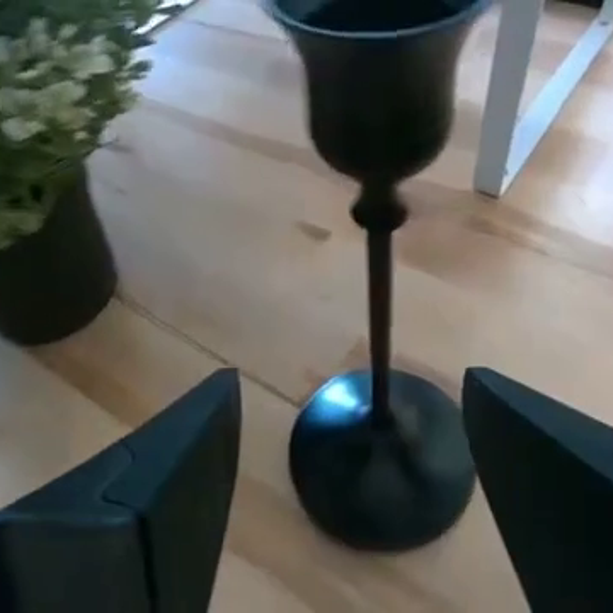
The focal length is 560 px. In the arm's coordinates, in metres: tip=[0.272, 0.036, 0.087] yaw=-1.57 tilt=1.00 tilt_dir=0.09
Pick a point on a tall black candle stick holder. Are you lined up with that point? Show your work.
Tall black candle stick holder: pixel (380, 467)
Where the gripper would land if it went straight down: (388, 534)
Offset right in the image ≈ -0.001 m
Offset up in the image ≈ 0.021 m
Image right, in the arm's axes = (cos(yaw), sin(yaw)) = (cos(-1.57), sin(-1.57)) = (0.001, -1.000)
Image up, in the arm's axes = (-sin(yaw), cos(yaw)) = (1.000, 0.001)
Move = offset right * image right + offset up * image up = -0.001 * (0.001, -1.000) + 0.021 * (1.000, 0.001) = (0.021, 0.001) m
New position = tip + move = (0.272, 0.036) + (0.021, 0.001) = (0.293, 0.037) m
Length of the move = sqrt(0.021^2 + 0.001^2) = 0.021 m
Lined up (within 0.02 m)? 0.021 >= 0.02, so no
